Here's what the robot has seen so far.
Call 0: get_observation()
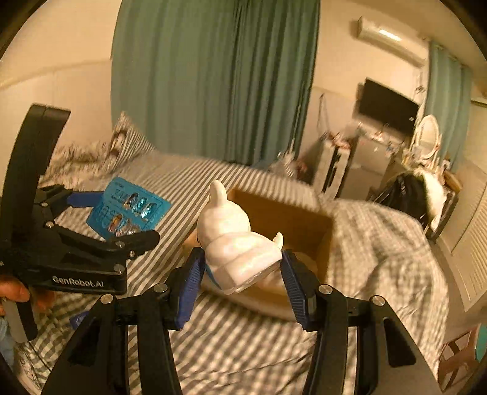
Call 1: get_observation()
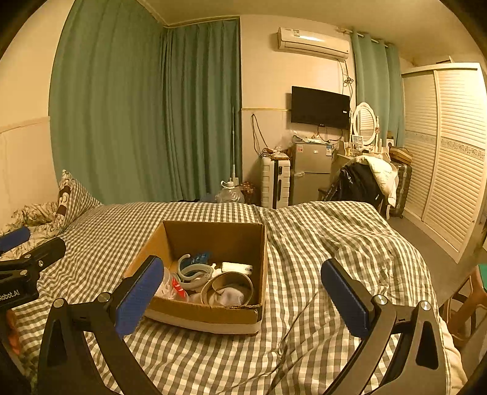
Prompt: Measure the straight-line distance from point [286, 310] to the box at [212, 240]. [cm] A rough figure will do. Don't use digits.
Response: Twenty-one centimetres

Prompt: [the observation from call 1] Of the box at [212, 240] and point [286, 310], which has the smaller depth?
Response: Point [286, 310]

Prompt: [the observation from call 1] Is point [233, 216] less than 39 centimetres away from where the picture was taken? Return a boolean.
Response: False

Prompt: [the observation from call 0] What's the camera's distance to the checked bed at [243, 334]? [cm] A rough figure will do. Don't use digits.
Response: Twenty-four centimetres

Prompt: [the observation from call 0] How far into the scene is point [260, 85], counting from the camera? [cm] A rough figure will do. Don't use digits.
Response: One hundred ninety-two centimetres

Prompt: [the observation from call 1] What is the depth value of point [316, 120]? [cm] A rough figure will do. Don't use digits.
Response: One hundred ninety-three centimetres

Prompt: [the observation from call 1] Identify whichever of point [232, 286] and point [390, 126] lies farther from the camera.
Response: Point [390, 126]

